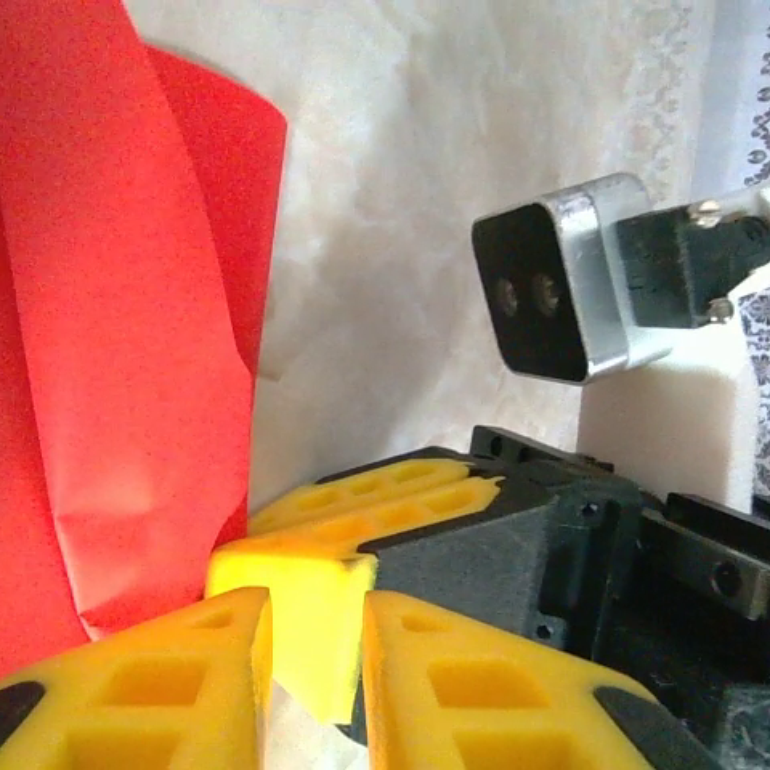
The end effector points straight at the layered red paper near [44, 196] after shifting 4.5 centimeters left and 5.6 centimeters up.
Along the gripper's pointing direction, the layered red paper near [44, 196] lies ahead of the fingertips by 3.5 centimeters.
